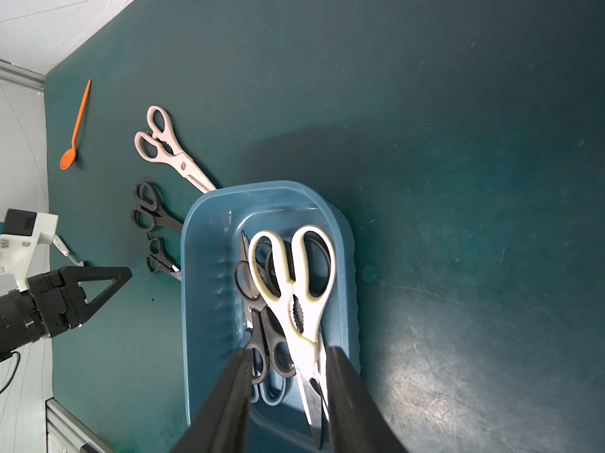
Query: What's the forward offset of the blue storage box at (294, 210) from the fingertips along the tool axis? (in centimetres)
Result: Approximately 17.7 cm.
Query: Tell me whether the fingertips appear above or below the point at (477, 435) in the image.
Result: Above.
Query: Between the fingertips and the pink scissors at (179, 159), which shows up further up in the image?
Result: The pink scissors at (179, 159).
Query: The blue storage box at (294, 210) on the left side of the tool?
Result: No.
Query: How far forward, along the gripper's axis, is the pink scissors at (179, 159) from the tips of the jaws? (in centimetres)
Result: Approximately 27.8 cm.
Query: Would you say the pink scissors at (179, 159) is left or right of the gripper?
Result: Left.
